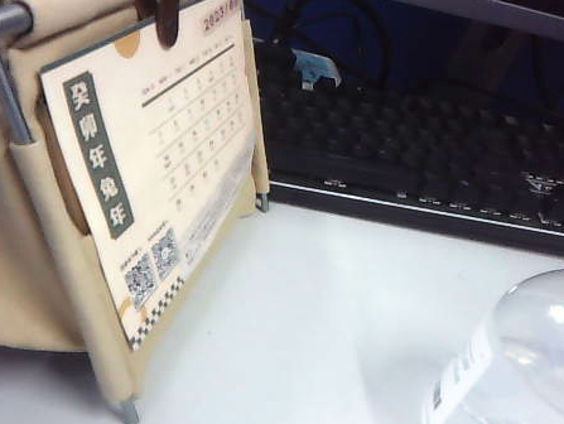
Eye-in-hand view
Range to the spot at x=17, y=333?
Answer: Depth: 198 millimeters.
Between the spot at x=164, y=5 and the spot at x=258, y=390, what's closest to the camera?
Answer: The nearer one is the spot at x=164, y=5.
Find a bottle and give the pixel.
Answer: x=549, y=406
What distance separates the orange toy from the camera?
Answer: I can't answer that: there isn't an orange toy in the photo.
